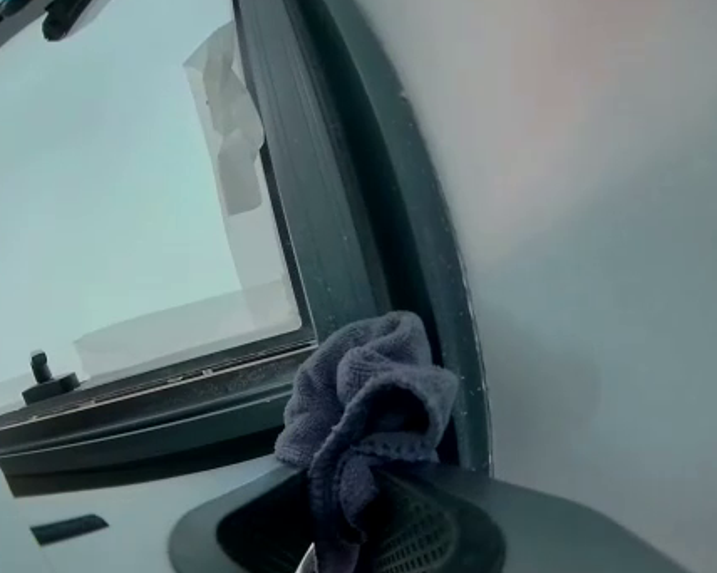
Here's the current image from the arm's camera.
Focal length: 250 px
the spot at [230, 340] depth: 0.268 meters.
the spot at [431, 270] depth: 0.097 meters.
the spot at [366, 268] to the spot at [230, 340] dist: 0.226 meters.
